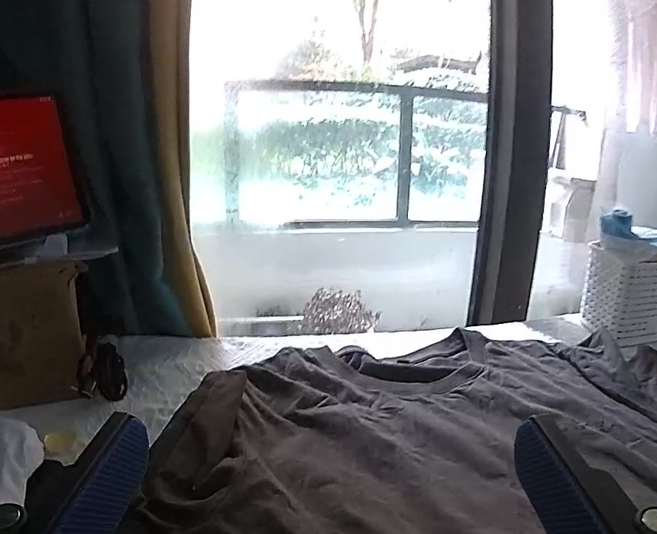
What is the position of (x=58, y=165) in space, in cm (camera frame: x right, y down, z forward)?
(-26.8, -10.4, 40.4)

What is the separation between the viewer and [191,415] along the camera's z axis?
0.338m

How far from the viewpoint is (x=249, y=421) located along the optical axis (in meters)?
0.355

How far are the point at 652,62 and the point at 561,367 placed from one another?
4.873ft

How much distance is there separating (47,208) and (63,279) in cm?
8.3

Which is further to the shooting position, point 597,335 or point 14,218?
point 597,335

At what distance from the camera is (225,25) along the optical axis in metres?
0.530

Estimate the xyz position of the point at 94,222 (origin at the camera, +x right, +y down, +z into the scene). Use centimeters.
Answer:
(-23.1, -4.6, 42.0)

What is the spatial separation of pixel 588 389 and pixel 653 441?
9.8 cm

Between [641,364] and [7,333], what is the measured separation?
63.7cm

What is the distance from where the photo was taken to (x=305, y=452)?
336 millimetres

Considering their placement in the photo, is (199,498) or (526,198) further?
(526,198)

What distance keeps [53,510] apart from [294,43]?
59.5 centimetres

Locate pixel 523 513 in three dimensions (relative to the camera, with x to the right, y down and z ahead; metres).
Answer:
(0.137, 0.171, 0.275)

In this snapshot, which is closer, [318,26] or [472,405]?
[472,405]

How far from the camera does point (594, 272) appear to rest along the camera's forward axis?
0.552 metres

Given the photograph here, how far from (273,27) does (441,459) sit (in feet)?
1.731

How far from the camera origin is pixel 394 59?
58.3 centimetres

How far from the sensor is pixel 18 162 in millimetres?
375

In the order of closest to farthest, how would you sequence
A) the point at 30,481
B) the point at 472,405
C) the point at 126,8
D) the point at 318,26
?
the point at 30,481 → the point at 126,8 → the point at 472,405 → the point at 318,26

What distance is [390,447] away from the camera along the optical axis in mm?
344

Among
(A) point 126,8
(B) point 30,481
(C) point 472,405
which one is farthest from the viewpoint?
(C) point 472,405

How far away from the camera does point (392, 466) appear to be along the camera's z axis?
0.328 metres
